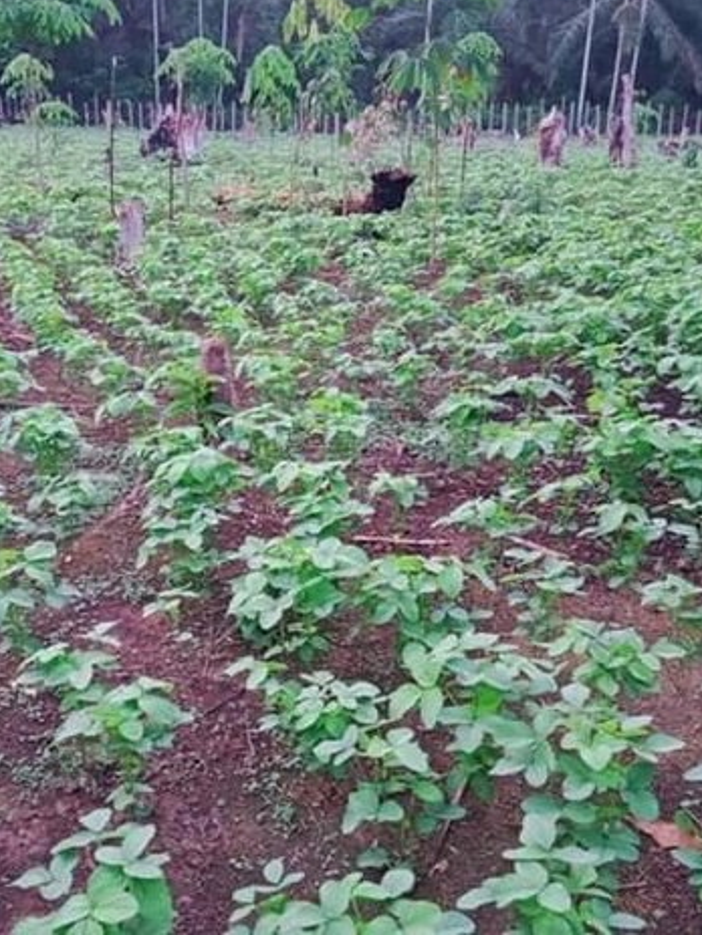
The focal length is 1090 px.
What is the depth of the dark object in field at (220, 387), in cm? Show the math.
Opposite edges: (219, 337), (217, 439)
Physical span ≈ 37.4 cm
Apparent span = √((219 - 217)² + (439 - 337)²) = 102 px
Distance = focal length × physical span / apparent span = 1090 × 37.4 / 102 = 399.7 cm
